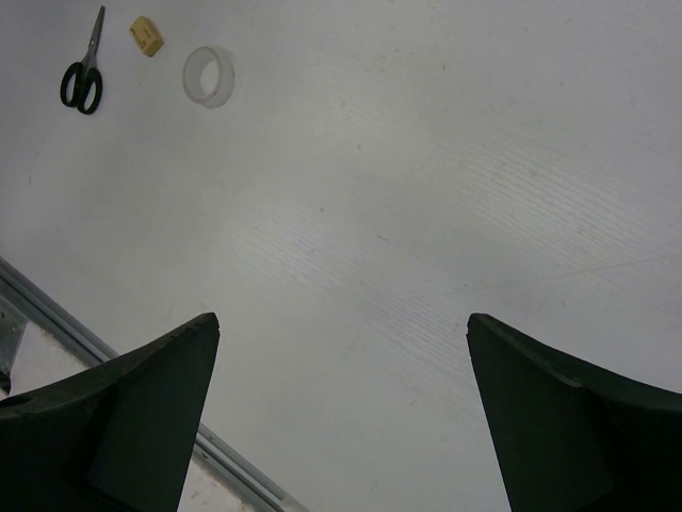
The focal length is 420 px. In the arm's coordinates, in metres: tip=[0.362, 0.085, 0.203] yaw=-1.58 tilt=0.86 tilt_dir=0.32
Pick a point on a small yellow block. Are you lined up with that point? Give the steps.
Small yellow block: at (143, 29)
Going straight down, the gripper lands at: (433, 275)
Gap right in the image ~ -0.292 m
Gap up in the image ~ 0.247 m
Image right, in the arm's axes = (cos(yaw), sin(yaw)) = (cos(-1.58), sin(-1.58)) = (-0.009, -1.000)
Image up, in the arm's axes = (-sin(yaw), cos(yaw)) = (1.000, -0.009)
Move = gap right * image right + gap up * image up = -0.292 * (-0.009, -1.000) + 0.247 * (1.000, -0.009) = (0.250, 0.290) m
Target = tip + move = (0.362, 0.085) + (0.250, 0.290) = (0.612, 0.375) m
Distance to move = sqrt(0.250**2 + 0.290**2) = 0.383 m
Lined up (within 0.02 m)? 0.383 >= 0.02, so no
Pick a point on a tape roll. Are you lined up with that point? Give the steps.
Tape roll: at (205, 93)
Going straight down, the gripper lands at: (433, 275)
Gap right in the image ~ -0.227 m
Gap up in the image ~ 0.178 m
Image right, in the arm's axes = (cos(yaw), sin(yaw)) = (cos(-1.58), sin(-1.58)) = (-0.009, -1.000)
Image up, in the arm's axes = (-sin(yaw), cos(yaw)) = (1.000, -0.009)
Move = gap right * image right + gap up * image up = -0.227 * (-0.009, -1.000) + 0.178 * (1.000, -0.009) = (0.180, 0.225) m
Target = tip + move = (0.362, 0.085) + (0.180, 0.225) = (0.542, 0.310) m
Distance to move = sqrt(0.180**2 + 0.225**2) = 0.288 m
Lined up (within 0.02 m)? 0.288 >= 0.02, so no
